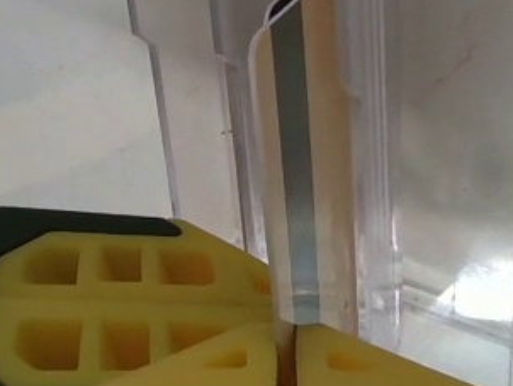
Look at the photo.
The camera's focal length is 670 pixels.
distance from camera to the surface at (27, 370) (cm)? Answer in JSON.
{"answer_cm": 10.3}
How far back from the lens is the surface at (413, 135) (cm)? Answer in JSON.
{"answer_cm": 16.4}
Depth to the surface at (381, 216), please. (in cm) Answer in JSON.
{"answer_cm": 17.3}
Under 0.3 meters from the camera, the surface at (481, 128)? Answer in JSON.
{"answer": true}
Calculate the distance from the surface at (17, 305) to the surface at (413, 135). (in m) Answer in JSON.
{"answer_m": 0.099}
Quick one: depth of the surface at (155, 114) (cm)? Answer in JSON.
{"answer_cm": 23.0}
